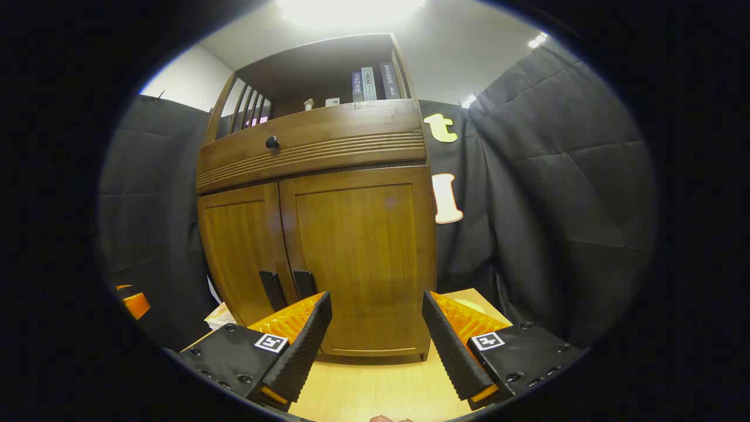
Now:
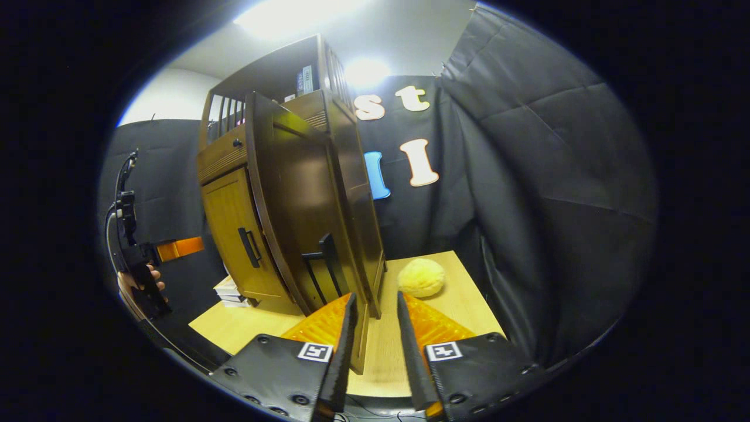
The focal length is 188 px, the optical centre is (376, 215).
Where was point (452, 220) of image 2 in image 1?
[468, 257]
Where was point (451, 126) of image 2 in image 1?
[475, 162]
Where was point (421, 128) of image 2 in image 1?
[448, 161]
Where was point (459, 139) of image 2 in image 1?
[483, 177]
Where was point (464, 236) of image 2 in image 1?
[478, 273]
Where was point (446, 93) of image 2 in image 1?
[473, 126]
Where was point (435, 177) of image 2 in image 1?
[459, 215]
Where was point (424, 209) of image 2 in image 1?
[445, 246]
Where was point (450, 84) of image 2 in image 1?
[481, 117]
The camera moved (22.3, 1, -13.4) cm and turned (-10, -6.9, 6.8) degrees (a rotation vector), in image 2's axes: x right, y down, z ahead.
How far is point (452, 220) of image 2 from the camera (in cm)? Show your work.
Match in image 1: (468, 257)
Lens distortion: too large to triangulate
Depth by eye: about 109.0 cm
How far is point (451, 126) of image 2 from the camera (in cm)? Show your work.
Match in image 1: (475, 162)
Lens distortion: too large to triangulate
Depth by eye: about 101.8 cm
